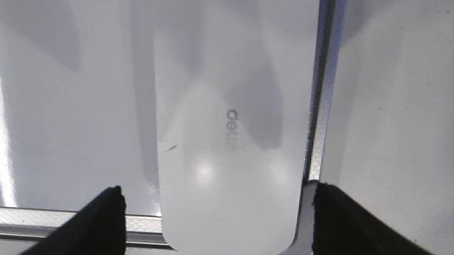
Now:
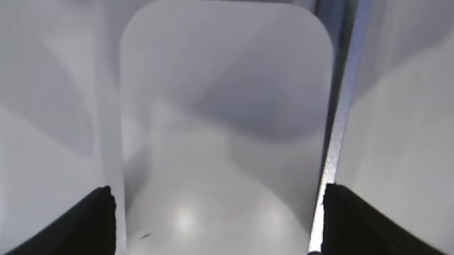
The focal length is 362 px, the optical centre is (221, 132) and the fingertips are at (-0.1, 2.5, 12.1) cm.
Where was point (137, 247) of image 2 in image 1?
[166, 158]
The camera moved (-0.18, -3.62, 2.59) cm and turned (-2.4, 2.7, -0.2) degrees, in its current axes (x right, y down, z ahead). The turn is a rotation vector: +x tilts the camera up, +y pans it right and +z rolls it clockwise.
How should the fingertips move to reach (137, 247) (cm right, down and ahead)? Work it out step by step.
Match in image 1: (166, 158)
Lens distortion: small
Without the rotation = (166, 158) rotated by (2.4, -2.7, 0.2) degrees = (148, 143)
Disparity in y = 143 − 247 = -104 px
Pixels from centre = 143 − 132 = 11 px
Depth = (focal length × move down − pixels from centre × move ahead) ÷ disparity = (362 × (-3.62) − 11 × 2.59) ÷ (-104) = (-1310.44 − 28.49) ÷ (-104) = -1338.93 ÷ (-104) = 12.9 cm
Right of the camera = (x − centre x) × depth ÷ focal length = (137 − 221) × 12.9 ÷ 362 = -3.0 cm
Down from the camera = (y − centre y) × depth ÷ focal length = (247 − 132) × 12.9 ÷ 362 = 4.1 cm
From the fingertips = (right, down, depth) − fingertips = (-3.0, 4.1, 12.9) − (-0.1, 2.5, 12.1) = (-2.9, 1.6, 0.8) cm
Would the fingertips close on that exact spot? maybe
